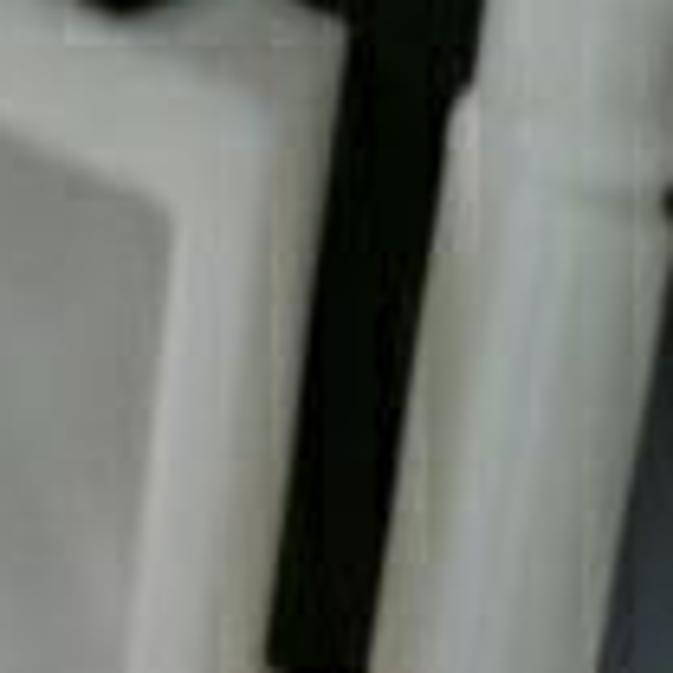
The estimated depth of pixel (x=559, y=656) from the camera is 62 mm.
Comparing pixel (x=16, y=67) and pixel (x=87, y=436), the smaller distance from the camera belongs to pixel (x=16, y=67).
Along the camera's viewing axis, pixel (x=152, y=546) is 53 mm out.
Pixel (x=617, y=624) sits 81 mm from the camera.
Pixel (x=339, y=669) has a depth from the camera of 84 mm.
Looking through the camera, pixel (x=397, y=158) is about 78 mm away.
